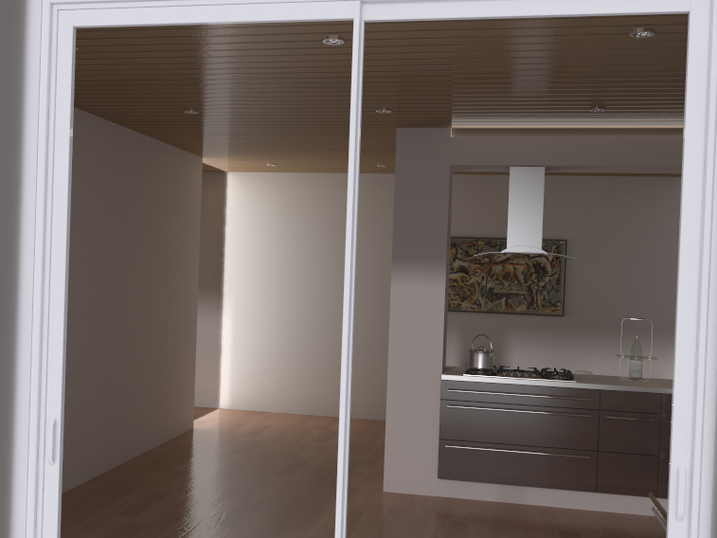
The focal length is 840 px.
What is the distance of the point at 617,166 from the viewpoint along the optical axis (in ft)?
19.6

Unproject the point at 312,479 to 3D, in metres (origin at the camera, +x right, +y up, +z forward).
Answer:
(-0.36, -1.64, 6.49)

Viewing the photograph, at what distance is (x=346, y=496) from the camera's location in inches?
112

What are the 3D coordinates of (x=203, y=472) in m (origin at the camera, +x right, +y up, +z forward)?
(-1.23, -1.60, 6.56)

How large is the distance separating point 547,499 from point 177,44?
4051mm

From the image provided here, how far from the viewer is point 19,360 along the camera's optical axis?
2984mm

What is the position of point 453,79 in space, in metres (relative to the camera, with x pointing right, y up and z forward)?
(0.52, 1.04, 4.63)

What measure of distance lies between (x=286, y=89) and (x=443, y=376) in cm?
238

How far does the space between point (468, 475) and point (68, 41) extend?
13.9ft

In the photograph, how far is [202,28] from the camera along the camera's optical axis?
12.4 feet

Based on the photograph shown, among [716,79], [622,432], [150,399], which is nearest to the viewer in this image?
[716,79]

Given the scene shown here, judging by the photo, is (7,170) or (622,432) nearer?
(7,170)

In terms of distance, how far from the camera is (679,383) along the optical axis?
2665 millimetres

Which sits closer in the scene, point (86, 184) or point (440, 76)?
point (440, 76)

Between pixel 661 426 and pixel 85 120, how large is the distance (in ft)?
15.0

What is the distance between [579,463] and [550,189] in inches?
147

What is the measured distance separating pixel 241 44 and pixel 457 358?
5695mm

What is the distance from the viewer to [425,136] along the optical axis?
6203mm

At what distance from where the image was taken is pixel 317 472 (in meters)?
6.73

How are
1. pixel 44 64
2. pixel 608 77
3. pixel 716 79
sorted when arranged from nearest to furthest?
pixel 716 79 → pixel 44 64 → pixel 608 77

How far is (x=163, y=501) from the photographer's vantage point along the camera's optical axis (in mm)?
5700

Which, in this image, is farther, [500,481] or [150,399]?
[150,399]

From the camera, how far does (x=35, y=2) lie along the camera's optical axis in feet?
9.79
